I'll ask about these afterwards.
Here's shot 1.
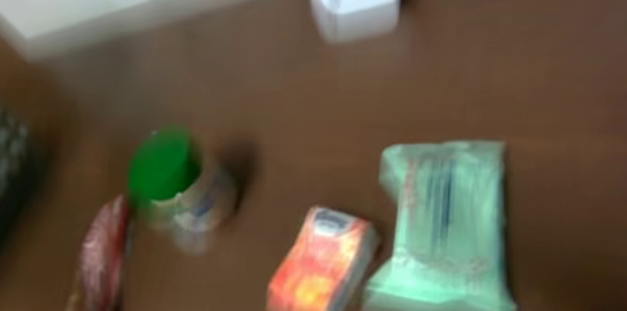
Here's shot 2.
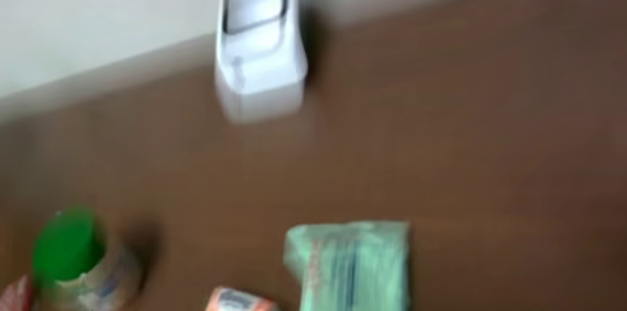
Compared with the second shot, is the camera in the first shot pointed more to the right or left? left
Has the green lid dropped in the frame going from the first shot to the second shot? yes
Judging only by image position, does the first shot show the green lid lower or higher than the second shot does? higher
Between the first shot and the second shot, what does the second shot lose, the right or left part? left
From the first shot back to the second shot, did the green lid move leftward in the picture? yes
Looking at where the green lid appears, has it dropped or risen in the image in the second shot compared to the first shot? dropped
